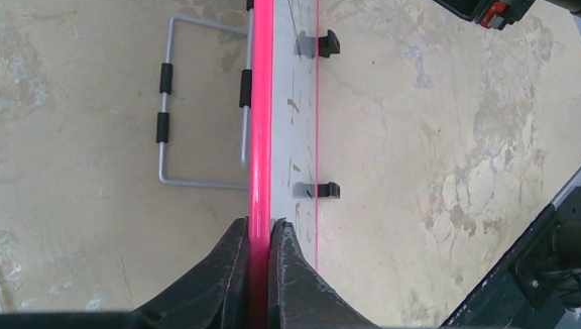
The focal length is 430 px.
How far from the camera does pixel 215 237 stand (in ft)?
1.284

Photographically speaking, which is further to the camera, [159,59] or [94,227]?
[159,59]

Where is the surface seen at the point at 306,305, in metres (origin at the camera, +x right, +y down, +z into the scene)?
(0.003, 0.026, 0.080)

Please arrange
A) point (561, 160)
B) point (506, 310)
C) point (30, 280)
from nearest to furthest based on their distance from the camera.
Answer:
point (30, 280) < point (506, 310) < point (561, 160)

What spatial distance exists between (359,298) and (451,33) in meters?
0.351

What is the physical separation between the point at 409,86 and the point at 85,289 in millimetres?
398

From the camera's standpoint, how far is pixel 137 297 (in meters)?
0.357

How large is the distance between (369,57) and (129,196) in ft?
0.983

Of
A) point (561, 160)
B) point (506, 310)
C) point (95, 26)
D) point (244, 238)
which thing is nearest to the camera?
point (244, 238)

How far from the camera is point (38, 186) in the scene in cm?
33.2

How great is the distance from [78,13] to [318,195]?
271 millimetres

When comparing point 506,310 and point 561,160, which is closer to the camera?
point 506,310

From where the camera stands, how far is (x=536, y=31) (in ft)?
2.091

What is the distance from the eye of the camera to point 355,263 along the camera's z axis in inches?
17.96

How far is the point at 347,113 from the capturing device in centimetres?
47.1

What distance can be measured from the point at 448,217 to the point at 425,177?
0.193ft

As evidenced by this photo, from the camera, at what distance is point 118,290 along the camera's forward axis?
351 mm

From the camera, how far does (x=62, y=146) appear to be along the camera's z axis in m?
0.343

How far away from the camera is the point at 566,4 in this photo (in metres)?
0.269

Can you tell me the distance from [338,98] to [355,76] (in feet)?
0.119

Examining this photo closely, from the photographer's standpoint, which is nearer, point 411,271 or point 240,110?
point 240,110

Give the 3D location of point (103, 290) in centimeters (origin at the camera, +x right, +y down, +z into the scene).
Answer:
(-15.0, 10.1, 34.6)

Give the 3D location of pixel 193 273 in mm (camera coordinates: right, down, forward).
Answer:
(-22, 24, 96)
